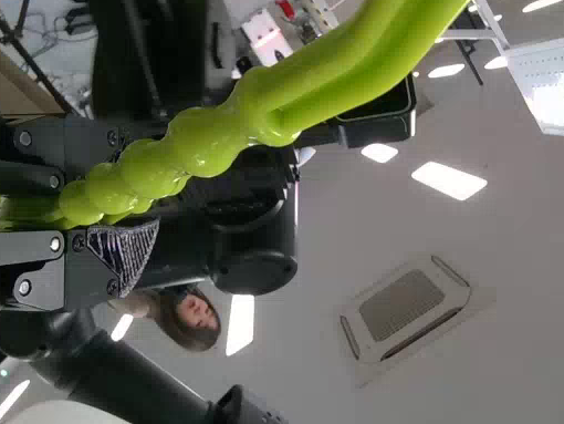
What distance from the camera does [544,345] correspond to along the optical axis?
211.0 cm

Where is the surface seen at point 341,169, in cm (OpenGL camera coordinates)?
(75.3, 53.4, -549.8)

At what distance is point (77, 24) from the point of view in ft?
9.536

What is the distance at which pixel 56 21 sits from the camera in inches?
107.83

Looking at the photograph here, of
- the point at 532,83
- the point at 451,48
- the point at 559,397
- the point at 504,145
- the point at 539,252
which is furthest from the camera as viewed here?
the point at 451,48

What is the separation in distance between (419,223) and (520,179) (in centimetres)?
83.8

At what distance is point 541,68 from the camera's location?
0.732 m

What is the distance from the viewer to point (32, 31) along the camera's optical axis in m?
2.669

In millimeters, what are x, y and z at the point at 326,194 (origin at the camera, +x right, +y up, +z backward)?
(538, 212, -5194)

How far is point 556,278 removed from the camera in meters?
2.378

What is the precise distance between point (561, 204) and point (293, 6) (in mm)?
4726

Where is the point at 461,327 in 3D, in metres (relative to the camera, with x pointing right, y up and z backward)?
(1.061, -0.680, -2.513)

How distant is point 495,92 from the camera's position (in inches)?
181.54

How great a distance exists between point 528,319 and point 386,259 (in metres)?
1.303

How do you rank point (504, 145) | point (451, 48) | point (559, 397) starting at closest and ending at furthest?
point (559, 397) → point (504, 145) → point (451, 48)

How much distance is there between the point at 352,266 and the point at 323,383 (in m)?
1.138

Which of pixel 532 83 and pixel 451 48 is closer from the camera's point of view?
pixel 532 83

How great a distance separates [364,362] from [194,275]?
8.558 feet

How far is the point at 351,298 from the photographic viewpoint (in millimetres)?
3366

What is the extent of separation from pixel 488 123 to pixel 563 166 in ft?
4.200

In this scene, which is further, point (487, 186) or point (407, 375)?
point (487, 186)

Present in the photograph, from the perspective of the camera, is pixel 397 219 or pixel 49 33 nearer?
pixel 49 33

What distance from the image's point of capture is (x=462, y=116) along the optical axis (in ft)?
15.300
